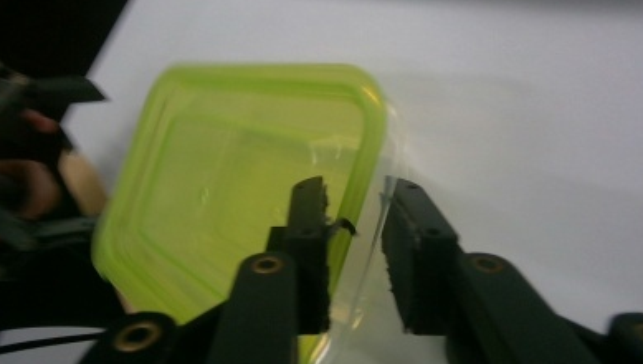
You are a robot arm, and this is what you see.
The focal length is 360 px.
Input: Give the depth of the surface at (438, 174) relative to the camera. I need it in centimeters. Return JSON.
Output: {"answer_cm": 14.4}
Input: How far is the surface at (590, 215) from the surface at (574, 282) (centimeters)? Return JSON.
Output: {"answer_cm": 2.1}
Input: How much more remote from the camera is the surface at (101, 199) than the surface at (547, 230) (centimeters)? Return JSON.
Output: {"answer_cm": 19.7}
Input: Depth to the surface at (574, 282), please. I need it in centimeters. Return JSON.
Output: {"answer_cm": 10.9}
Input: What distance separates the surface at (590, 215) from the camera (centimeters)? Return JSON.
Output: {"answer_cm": 11.1}
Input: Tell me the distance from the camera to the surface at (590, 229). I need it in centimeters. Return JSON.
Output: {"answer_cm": 11.0}
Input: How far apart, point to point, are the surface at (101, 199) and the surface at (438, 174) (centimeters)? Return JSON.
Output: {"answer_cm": 29.4}
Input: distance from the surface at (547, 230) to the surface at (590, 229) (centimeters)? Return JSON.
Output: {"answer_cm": 1.2}
